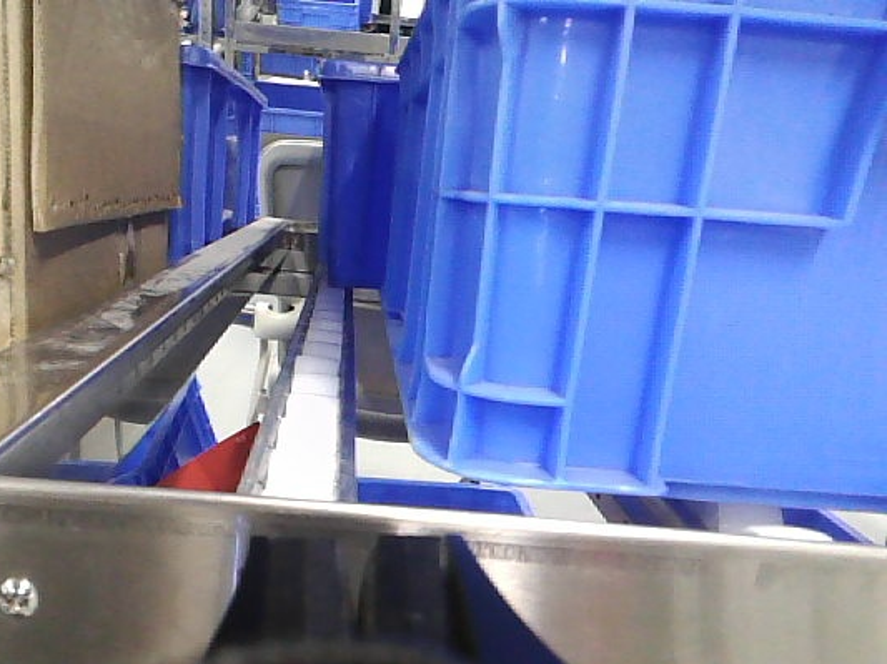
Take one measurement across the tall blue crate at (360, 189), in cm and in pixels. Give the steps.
Real span: about 17.2 cm
Endpoints: (360, 64), (360, 287)
Span in pixels = 287 - 64 = 223 px
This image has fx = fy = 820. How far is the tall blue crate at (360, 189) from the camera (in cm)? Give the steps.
Depth = focal length * real span / span in pixels = 820 * 17.2 / 223 = 63.2 cm
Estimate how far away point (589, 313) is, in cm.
23.6
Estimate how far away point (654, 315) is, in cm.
23.6
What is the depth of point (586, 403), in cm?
24.4
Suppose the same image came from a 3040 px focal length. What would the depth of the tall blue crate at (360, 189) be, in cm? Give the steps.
Depth = focal length * real span / span in pixels = 3040 * 17.2 / 223 = 234.5 cm
